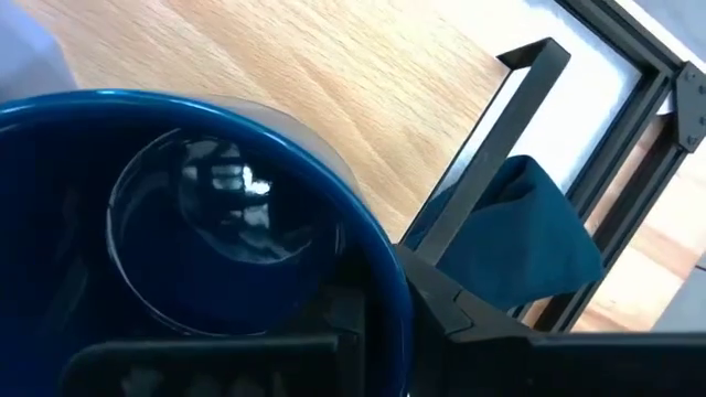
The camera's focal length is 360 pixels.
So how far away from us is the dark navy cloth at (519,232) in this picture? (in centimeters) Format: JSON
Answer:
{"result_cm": 28.3}
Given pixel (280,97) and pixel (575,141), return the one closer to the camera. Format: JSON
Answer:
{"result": "pixel (280,97)"}
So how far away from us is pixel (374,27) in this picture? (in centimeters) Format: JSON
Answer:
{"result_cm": 14.8}
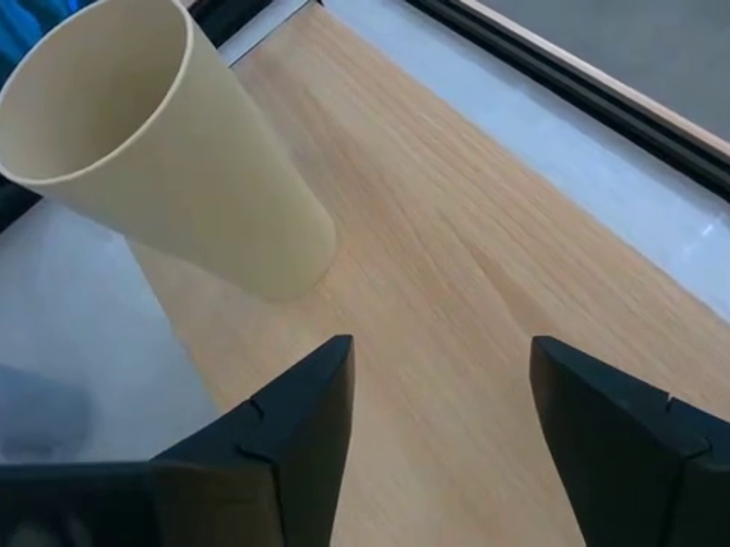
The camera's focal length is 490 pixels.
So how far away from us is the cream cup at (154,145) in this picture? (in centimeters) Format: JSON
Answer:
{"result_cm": 14.7}
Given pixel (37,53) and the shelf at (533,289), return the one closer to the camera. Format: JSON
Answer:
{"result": "pixel (37,53)"}
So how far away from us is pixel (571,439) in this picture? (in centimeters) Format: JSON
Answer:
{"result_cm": 8.6}
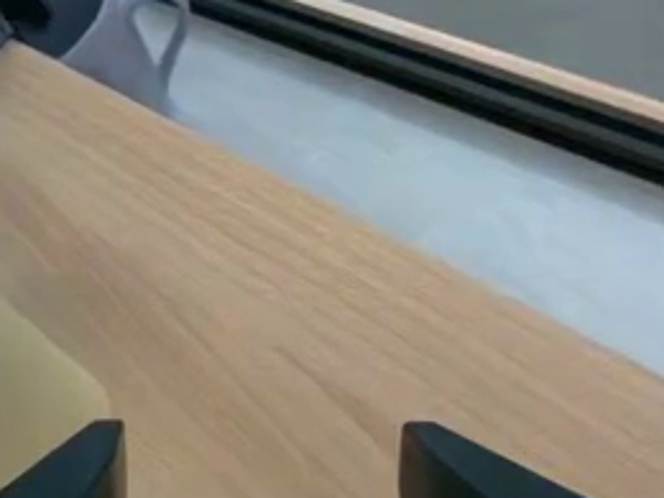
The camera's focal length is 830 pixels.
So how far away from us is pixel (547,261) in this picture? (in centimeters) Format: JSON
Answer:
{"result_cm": 41.2}
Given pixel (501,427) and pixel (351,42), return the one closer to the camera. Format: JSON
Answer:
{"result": "pixel (501,427)"}
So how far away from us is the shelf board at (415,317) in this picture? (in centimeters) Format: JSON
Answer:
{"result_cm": 24.7}
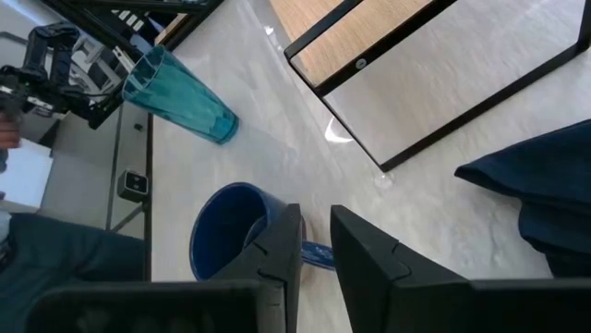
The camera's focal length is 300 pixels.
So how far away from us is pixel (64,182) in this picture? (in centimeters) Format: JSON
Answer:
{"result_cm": 323.7}
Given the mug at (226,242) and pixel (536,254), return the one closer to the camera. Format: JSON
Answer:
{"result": "pixel (536,254)"}
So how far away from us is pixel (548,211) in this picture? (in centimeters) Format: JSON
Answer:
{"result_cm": 19.2}
